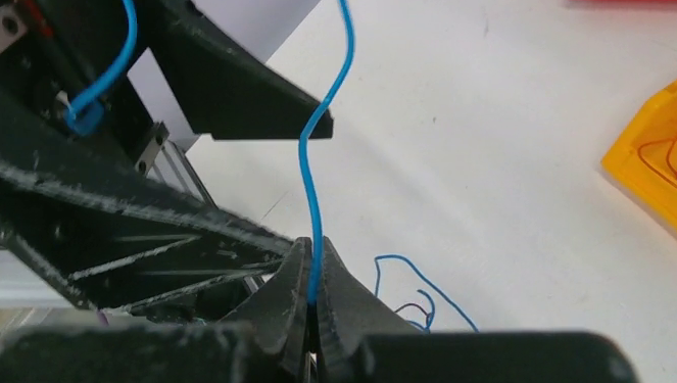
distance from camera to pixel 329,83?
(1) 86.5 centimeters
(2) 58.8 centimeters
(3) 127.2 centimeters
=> (2) 58.8 centimeters
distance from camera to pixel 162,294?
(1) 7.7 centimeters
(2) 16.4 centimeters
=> (2) 16.4 centimeters
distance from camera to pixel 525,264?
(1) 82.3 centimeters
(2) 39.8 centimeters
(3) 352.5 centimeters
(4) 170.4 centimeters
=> (2) 39.8 centimeters
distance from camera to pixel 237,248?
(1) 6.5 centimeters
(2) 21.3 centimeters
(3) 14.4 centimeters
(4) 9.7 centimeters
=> (3) 14.4 centimeters
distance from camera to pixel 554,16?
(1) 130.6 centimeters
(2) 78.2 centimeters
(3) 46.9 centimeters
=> (3) 46.9 centimeters
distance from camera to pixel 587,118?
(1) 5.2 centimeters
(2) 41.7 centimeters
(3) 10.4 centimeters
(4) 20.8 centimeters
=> (2) 41.7 centimeters
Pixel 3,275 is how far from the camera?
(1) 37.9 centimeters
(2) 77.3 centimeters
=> (1) 37.9 centimeters
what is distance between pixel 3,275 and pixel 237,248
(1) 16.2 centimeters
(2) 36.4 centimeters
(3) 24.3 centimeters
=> (2) 36.4 centimeters
